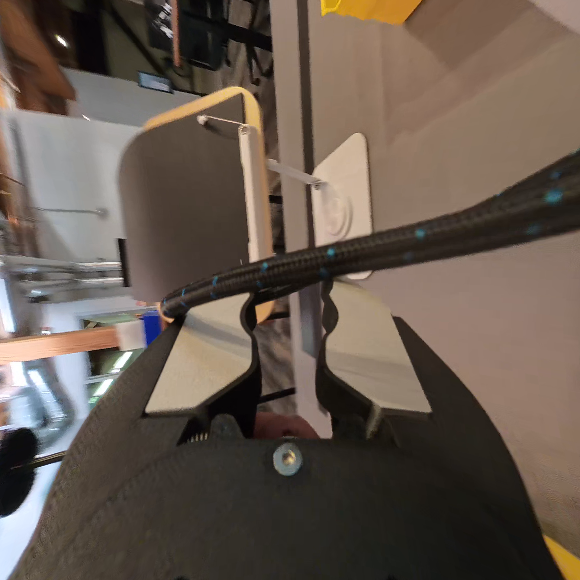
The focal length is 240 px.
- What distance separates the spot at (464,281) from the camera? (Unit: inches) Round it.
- 10 in
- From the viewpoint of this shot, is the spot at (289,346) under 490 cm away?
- Yep
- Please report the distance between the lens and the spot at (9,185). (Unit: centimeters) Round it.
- 297 cm
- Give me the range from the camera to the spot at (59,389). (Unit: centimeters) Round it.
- 298 cm
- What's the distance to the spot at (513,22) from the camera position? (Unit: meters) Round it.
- 0.20 m
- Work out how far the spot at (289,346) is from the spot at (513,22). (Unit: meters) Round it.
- 2.61 m
